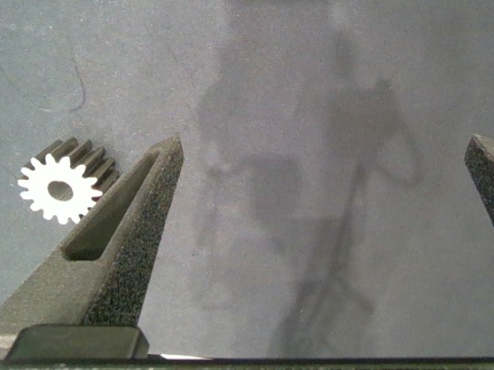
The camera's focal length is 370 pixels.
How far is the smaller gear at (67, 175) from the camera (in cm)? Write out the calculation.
Physical span ≈ 5.1 cm
Endpoints: (36, 210), (91, 150)
Span in the image = √((91 - 36)² + (210 - 150)²) = 81 px
Depth = focal length · physical span / span in the image = 370 · 5.1 / 81 = 23.3 cm
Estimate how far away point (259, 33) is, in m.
0.230
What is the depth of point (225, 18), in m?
0.225
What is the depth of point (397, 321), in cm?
34.0
